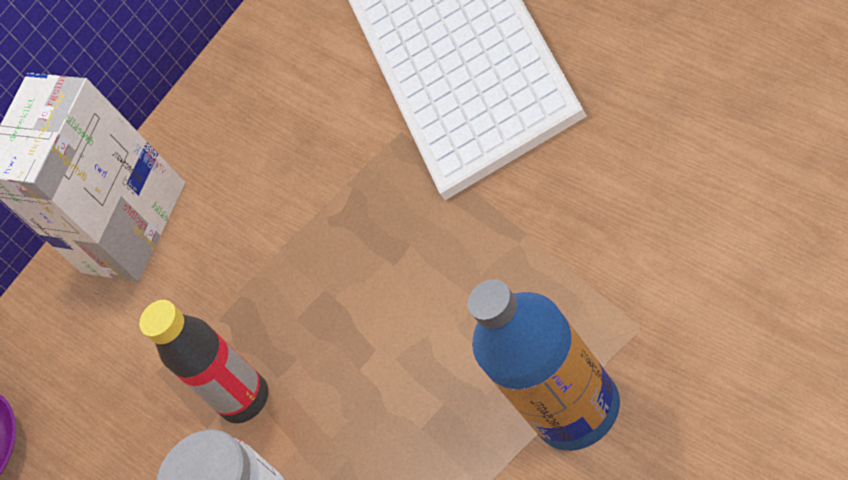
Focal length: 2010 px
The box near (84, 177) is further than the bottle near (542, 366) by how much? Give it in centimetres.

28 cm

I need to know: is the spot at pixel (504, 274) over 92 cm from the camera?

yes

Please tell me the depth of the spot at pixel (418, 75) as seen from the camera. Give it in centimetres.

166 cm

